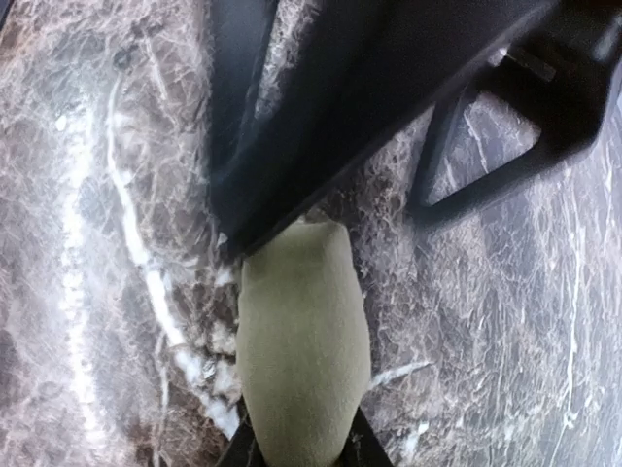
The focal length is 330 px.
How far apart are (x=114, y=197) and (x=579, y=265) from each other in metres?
0.28

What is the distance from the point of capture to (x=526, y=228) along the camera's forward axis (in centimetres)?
15.5

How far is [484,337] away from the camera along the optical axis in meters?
0.14

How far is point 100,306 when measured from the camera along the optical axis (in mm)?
84

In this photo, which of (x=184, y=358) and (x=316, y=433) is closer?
(x=316, y=433)

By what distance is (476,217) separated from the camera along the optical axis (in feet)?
0.46

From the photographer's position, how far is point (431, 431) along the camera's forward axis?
125mm

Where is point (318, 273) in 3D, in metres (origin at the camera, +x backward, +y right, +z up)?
(-0.075, 0.004, -0.009)

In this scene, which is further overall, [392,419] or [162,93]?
[392,419]

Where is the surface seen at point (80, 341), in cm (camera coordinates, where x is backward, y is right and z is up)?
(-8.1, -6.6, -3.2)

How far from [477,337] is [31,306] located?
0.18 m

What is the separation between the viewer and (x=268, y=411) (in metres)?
0.07

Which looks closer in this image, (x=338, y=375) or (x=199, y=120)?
(x=338, y=375)

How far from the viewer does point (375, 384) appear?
11.5 centimetres

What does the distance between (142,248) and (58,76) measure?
0.07 meters

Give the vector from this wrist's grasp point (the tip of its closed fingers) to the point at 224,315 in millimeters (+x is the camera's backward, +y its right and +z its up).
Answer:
(-4, -24, 27)

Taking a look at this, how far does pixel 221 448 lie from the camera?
0.208 feet

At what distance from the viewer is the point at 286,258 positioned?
77mm

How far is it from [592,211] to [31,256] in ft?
1.11

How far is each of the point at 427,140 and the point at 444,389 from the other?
10.7 centimetres

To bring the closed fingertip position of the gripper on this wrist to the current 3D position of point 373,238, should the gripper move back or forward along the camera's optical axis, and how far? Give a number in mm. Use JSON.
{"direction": "forward", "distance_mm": 24}

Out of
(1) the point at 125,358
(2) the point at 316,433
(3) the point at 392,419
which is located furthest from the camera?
(3) the point at 392,419

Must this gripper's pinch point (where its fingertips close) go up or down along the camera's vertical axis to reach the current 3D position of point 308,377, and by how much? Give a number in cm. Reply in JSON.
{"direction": "up", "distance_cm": 2.2}

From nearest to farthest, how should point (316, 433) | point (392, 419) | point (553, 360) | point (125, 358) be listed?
point (316, 433)
point (125, 358)
point (392, 419)
point (553, 360)

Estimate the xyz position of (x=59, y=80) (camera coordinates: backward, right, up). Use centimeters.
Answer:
(-8.1, -7.9, 5.0)

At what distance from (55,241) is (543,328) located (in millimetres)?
241

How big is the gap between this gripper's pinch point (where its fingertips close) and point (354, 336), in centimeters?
3.7
